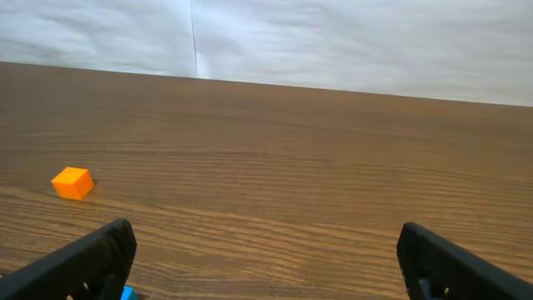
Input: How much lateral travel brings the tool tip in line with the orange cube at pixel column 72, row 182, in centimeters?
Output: Roughly 22.1 cm to the left for the orange cube at pixel column 72, row 182.
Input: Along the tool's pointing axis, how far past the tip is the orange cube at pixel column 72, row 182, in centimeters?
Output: 17.6 cm more.
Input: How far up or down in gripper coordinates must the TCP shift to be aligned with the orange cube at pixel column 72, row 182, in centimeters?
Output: In the end effector's frame, the vertical correction needed to align with the orange cube at pixel column 72, row 182 is 10.1 cm down.
